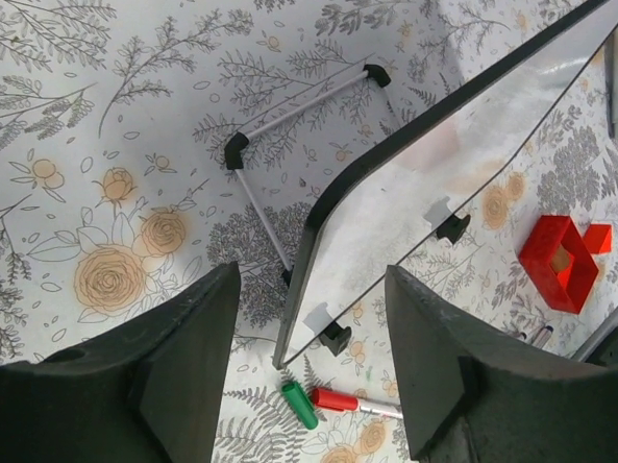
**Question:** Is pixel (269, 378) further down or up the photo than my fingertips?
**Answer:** down

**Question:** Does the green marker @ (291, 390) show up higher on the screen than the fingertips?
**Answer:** nope

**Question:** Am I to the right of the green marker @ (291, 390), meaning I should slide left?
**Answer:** yep

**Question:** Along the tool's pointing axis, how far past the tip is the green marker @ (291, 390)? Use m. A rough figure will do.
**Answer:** 0.03

